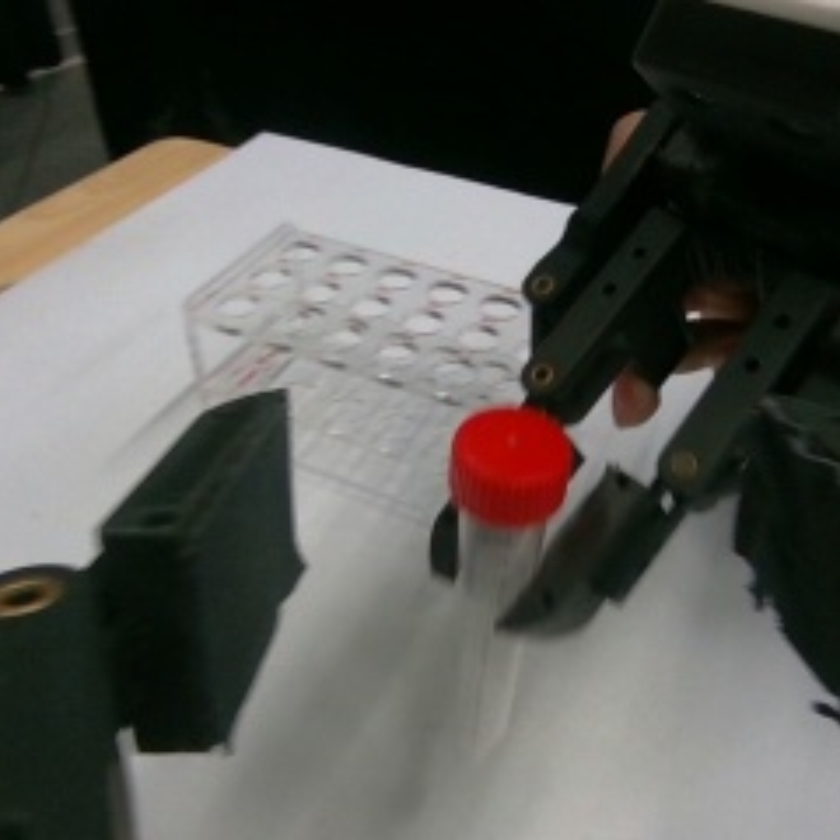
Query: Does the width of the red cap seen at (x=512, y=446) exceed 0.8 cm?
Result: Yes.
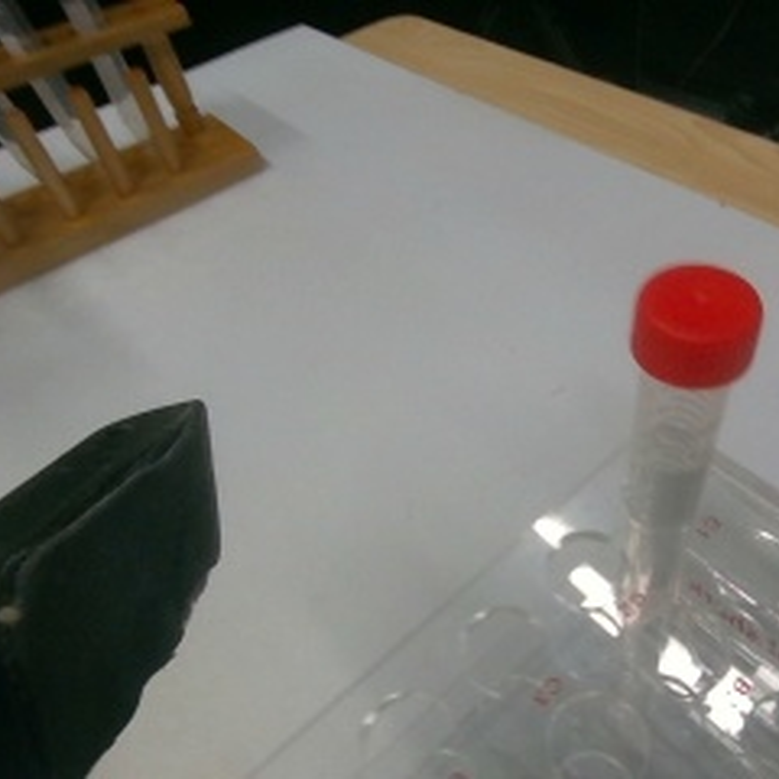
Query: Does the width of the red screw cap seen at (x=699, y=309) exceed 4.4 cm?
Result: No.
